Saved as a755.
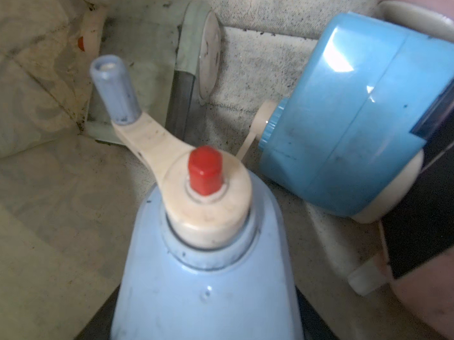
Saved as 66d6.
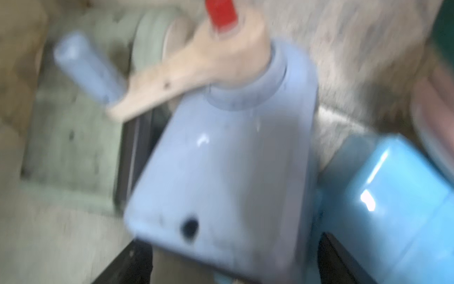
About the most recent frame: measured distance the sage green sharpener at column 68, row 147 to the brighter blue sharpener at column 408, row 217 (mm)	138
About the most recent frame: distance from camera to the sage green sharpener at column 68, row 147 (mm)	104
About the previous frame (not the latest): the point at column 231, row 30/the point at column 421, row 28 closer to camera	point at column 421, row 28
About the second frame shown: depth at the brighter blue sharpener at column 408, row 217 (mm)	88
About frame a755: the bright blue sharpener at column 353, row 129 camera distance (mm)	93
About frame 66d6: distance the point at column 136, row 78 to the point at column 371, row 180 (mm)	95
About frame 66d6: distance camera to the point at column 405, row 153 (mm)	89
